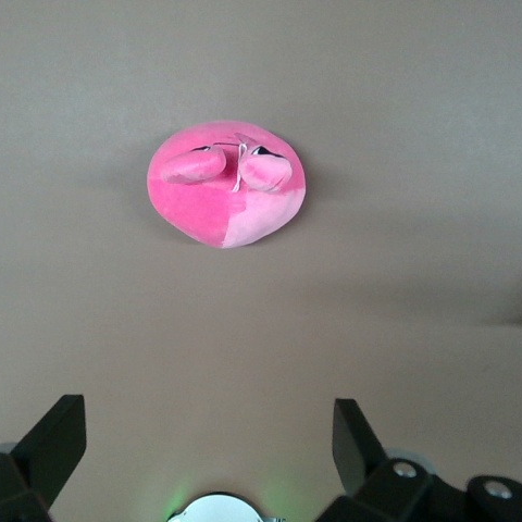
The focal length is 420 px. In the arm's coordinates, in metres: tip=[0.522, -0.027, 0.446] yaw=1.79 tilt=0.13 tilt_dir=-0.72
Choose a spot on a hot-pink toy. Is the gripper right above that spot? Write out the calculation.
Hot-pink toy: pixel (226, 182)
Where the gripper would land: (260, 261)
Offset right in the image ≈ -0.025 m
Offset up in the image ≈ 0.102 m
Image right, in the arm's axes = (cos(yaw), sin(yaw)) = (cos(1.79), sin(1.79)) = (-0.217, 0.976)
Image up, in the arm's axes = (-sin(yaw), cos(yaw)) = (-0.976, -0.217)
Move = offset right * image right + offset up * image up = -0.025 * (-0.217, 0.976) + 0.102 * (-0.976, -0.217) = (-0.094, -0.047) m
Target = tip + move = (0.522, -0.027) + (-0.094, -0.047) = (0.428, -0.074) m
Length of the move = sqrt((-0.094)^2 + (-0.047)^2) = 0.105 m
Lined up (within 0.02 m)? 0.105 >= 0.02, so no
